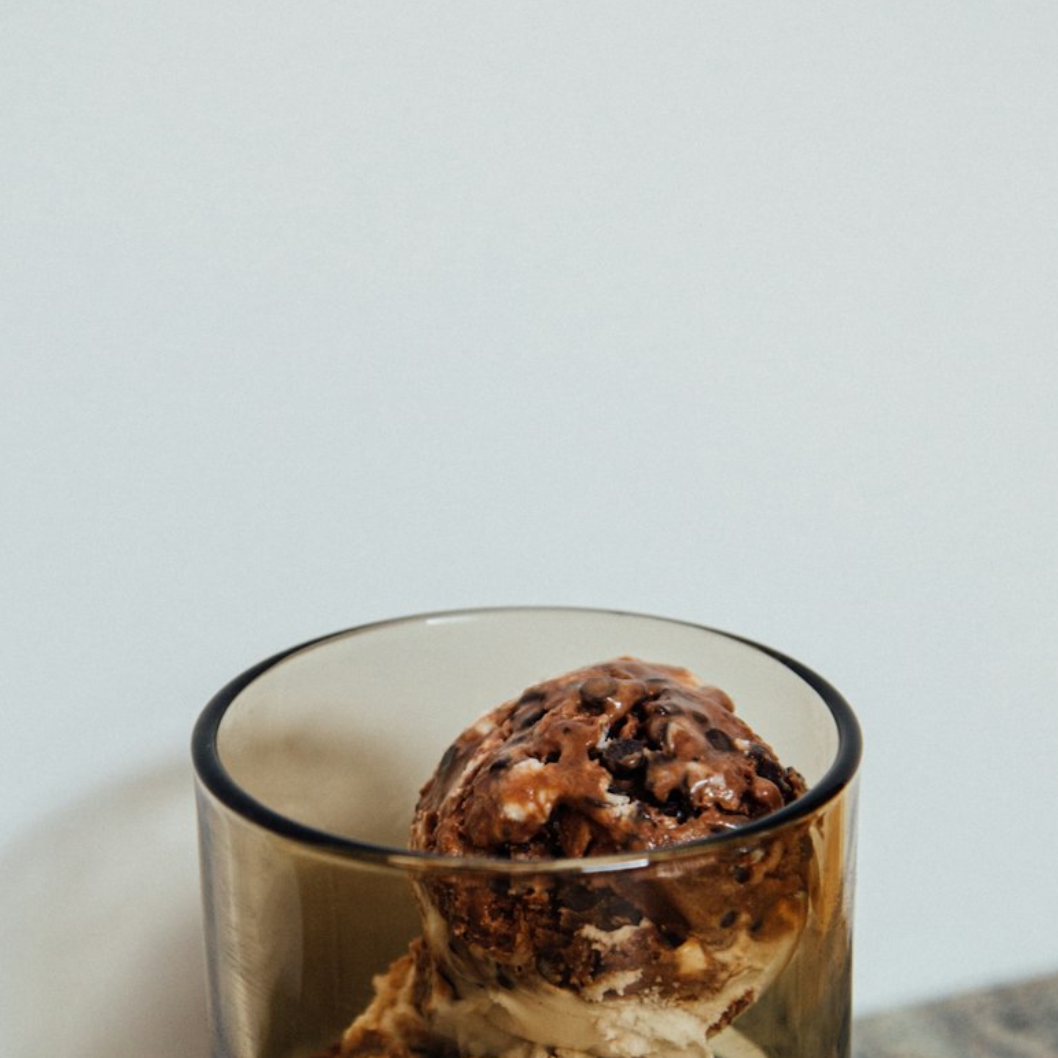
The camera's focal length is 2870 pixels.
The object referred to as the glass rim @ (518,866) is roughly 8.0 centimetres long.
The real-world width of the chocolate ice cream scoop @ (612,806) is close to 4.7 centimetres.
The scene depth at the dessert in glass @ (531,1020) is 34.8 centimetres.
The segment joining the dessert in glass @ (531,1020) and the glass rim @ (518,866) has a length of 2.6 centimetres.
